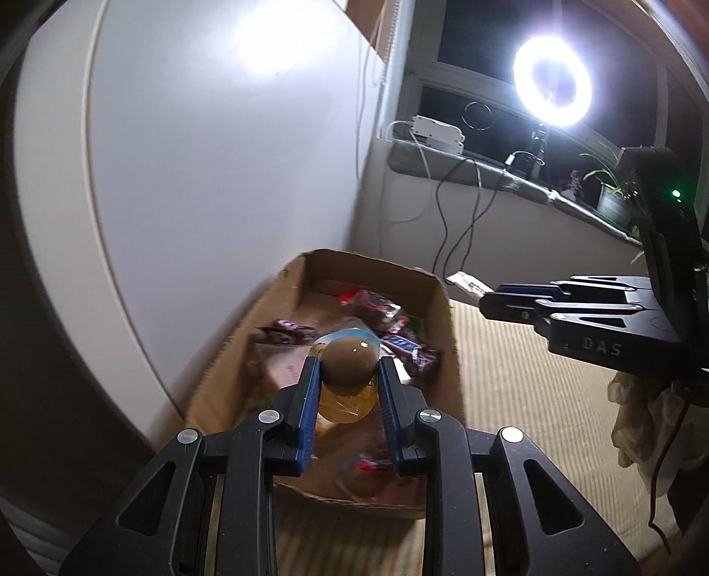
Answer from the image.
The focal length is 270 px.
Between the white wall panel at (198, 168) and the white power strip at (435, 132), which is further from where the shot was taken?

That's the white power strip.

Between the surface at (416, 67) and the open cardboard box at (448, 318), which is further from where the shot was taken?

That's the surface at (416, 67).

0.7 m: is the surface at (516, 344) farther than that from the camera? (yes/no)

no

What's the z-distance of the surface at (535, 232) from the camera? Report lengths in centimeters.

It's about 56.1 cm away.

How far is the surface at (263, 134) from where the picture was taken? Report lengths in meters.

0.198 m from the camera.

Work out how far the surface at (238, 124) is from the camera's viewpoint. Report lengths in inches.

Approximately 6.4 in.

